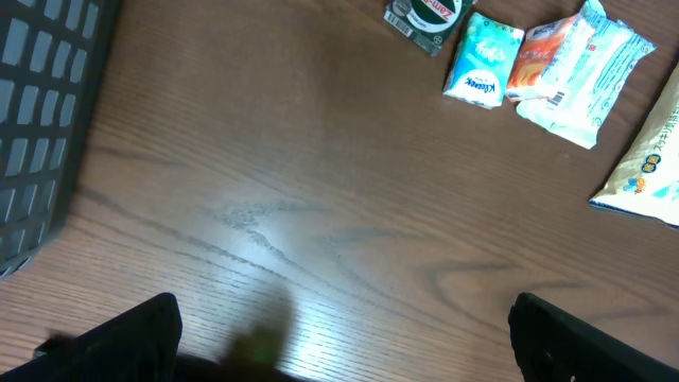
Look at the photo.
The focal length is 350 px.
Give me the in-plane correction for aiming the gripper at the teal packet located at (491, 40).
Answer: 13.9 cm to the right, then 5.8 cm up
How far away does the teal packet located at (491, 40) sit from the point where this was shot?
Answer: 31.7 cm
